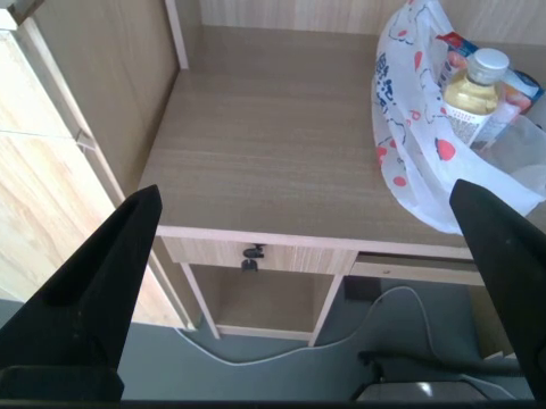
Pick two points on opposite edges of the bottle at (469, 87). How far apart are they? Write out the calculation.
True size ~ 5.7 cm
Edges: (454, 77), (496, 106)
Size in pixels = sqrt((496 - 454)**2 + (106 - 77)**2) = 51 px
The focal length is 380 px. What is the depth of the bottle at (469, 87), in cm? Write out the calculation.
Distance from the camera = focal length * true size / size in pixels = 380 * 5.7 / 51 = 42.5 cm
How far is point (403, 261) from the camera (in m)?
0.55
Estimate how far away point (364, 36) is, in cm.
72.4
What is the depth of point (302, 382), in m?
1.02
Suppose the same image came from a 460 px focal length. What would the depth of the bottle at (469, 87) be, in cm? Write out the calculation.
Distance from the camera = focal length * true size / size in pixels = 460 * 5.7 / 51 = 51.4 cm
